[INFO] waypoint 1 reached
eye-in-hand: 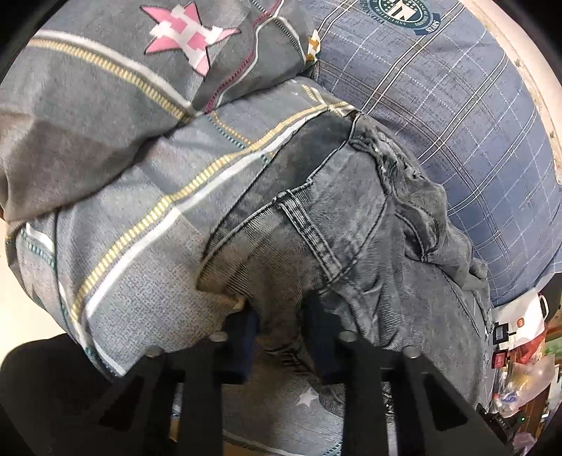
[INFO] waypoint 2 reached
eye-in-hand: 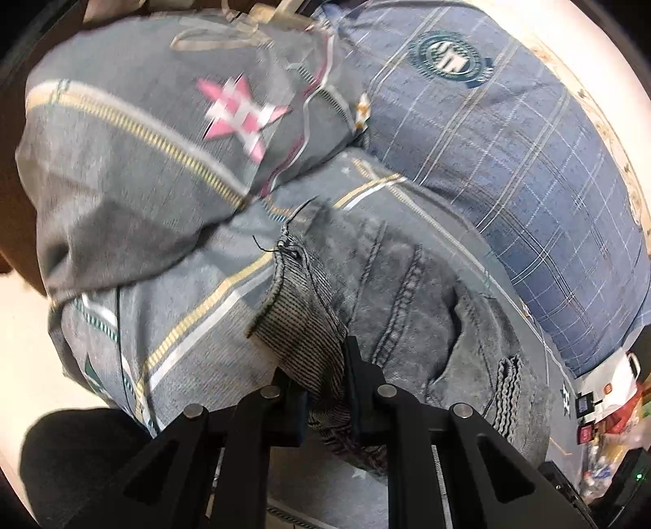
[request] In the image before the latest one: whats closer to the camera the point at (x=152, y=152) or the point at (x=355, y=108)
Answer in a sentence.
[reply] Looking at the point at (x=152, y=152) and the point at (x=355, y=108), what sits nearer the lens is the point at (x=152, y=152).
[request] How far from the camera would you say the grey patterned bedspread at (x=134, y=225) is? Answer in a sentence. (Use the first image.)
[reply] The estimated depth of the grey patterned bedspread at (x=134, y=225) from the camera is 114 millimetres.
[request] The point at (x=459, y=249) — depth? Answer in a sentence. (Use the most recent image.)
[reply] The z-distance from the camera to the point at (x=459, y=249) is 350 millimetres.
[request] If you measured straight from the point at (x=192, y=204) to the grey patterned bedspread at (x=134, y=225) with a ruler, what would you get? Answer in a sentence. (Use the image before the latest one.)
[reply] The Euclidean distance from the point at (x=192, y=204) to the grey patterned bedspread at (x=134, y=225) measures 42 millimetres.
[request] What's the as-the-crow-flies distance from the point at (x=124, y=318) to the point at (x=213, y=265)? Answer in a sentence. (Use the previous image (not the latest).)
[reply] The point at (x=124, y=318) and the point at (x=213, y=265) are 64 millimetres apart.
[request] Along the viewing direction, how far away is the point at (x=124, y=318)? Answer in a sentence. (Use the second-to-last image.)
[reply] The range from the camera to the point at (x=124, y=318) is 95 millimetres.
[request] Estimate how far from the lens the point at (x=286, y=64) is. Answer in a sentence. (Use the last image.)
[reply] The camera sees the point at (x=286, y=64) at a depth of 210 millimetres.
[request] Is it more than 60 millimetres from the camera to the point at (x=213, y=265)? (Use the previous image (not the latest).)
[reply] Yes
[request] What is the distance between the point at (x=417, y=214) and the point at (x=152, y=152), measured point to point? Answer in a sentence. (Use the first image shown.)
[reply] The Euclidean distance from the point at (x=417, y=214) to the point at (x=152, y=152) measures 242 millimetres.
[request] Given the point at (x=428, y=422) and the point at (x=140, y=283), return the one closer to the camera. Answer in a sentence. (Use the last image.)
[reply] Of the point at (x=428, y=422) and the point at (x=140, y=283), the camera is closer to the point at (x=428, y=422).
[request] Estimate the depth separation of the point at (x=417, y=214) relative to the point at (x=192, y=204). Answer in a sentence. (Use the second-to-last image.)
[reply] How much farther the point at (x=417, y=214) is than the point at (x=192, y=204) from the camera: 50 millimetres.
